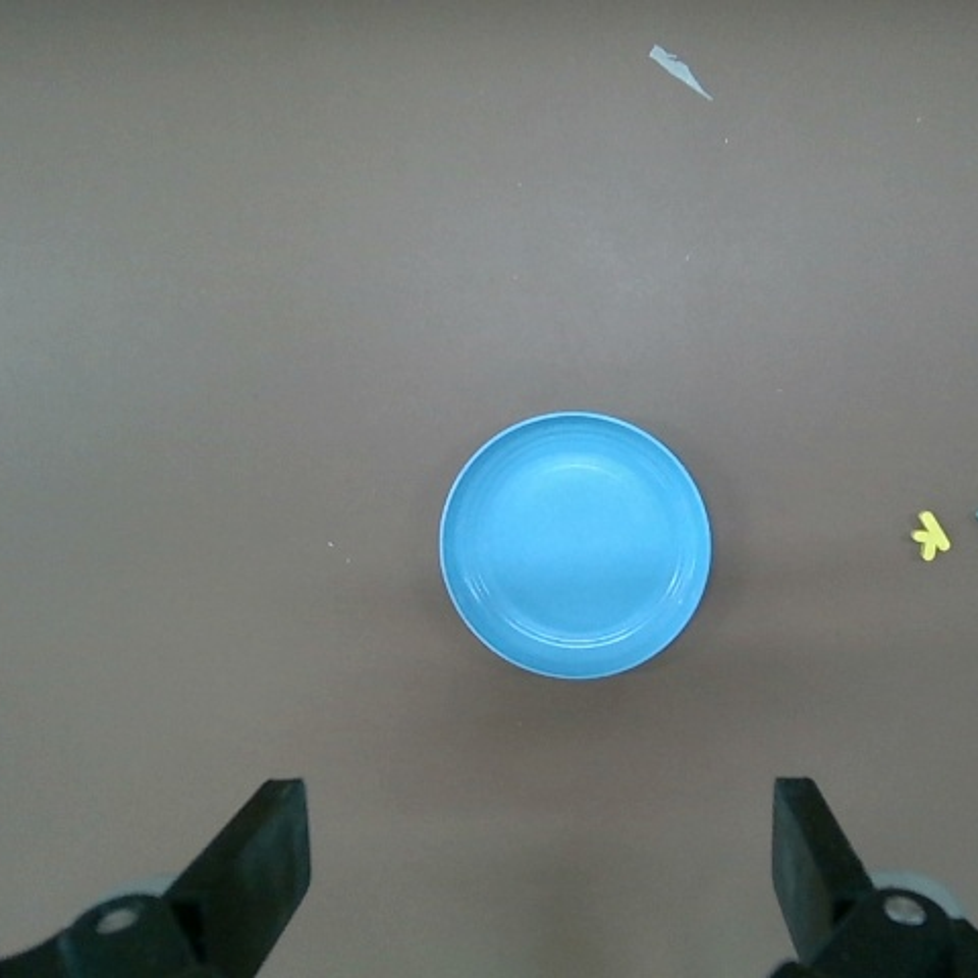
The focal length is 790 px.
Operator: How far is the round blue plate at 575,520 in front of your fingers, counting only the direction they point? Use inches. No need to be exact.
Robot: ~17 inches
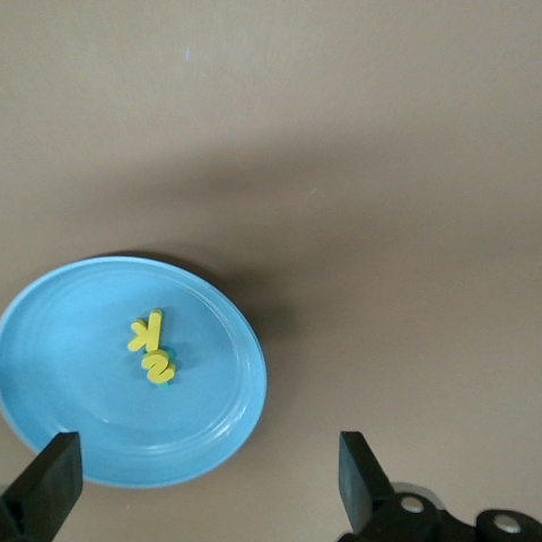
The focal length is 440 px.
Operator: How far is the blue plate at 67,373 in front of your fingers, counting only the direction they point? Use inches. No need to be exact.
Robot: ~7 inches
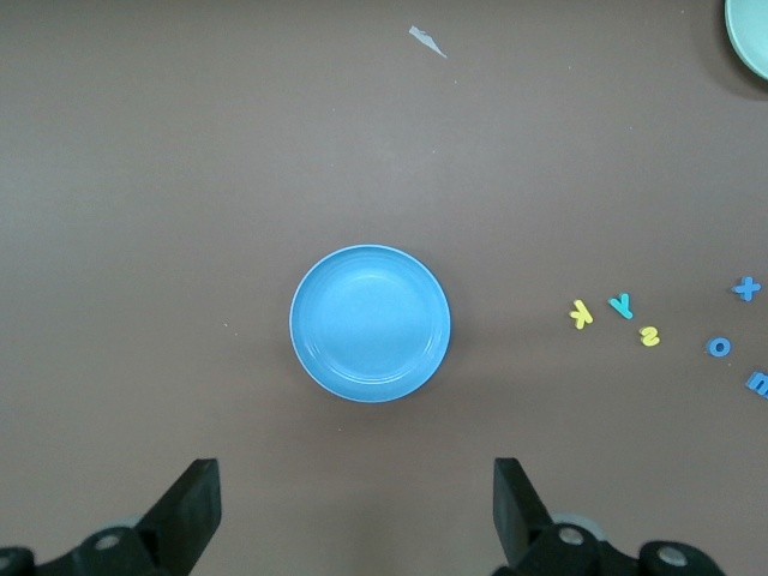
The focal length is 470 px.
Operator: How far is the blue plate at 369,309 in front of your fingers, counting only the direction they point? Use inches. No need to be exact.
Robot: ~17 inches
